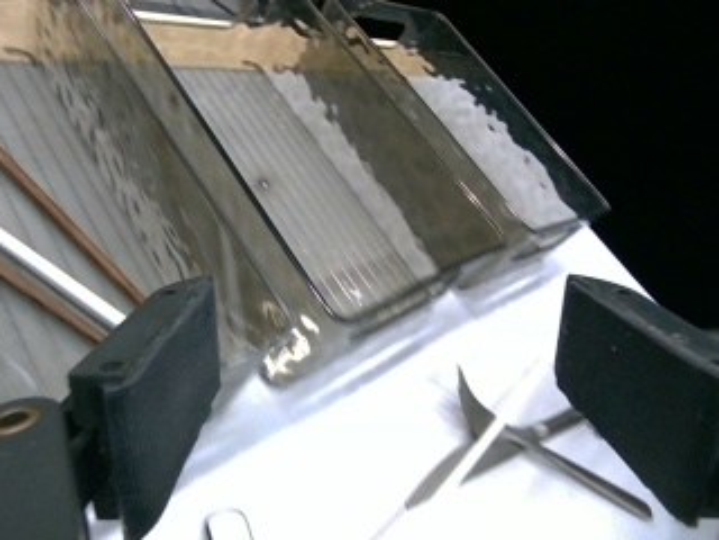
For this image, determine the depth of the point at (338, 106). A rough figure will do.

about 38 cm

Estimate the camera's range to the point at (180, 205). A rough figure will do.

about 22 cm

What's the distance to the point at (225, 138) from the camera position? A rough figure will do.

about 34 cm

Farther one, the point at (82, 338) or the point at (605, 82)?

the point at (605, 82)

Tell me how far it is between the point at (82, 338) and the point at (338, 106). A rough figure will do.

about 26 cm

What's the 3D distance the point at (605, 82) to the point at (225, 138)? A rough figure will do.

about 86 cm

Need depth of the point at (138, 156) from the camera. A rough figure will do.

about 24 cm

Depth of the point at (21, 70) from the viewer? A rough figure will do.

about 29 cm

